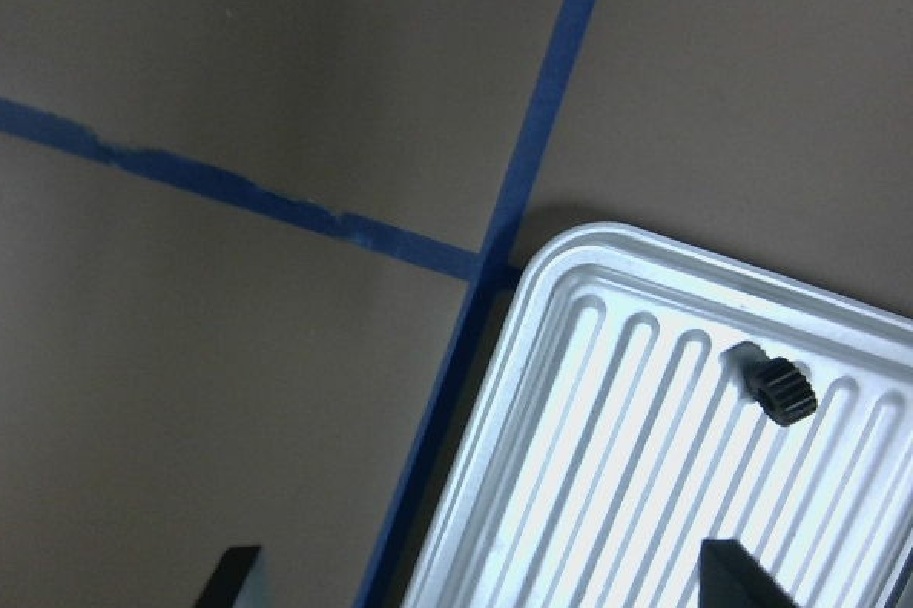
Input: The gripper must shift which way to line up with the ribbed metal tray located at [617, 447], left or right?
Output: Right
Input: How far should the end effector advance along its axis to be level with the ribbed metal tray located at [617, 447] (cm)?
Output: 9.4cm
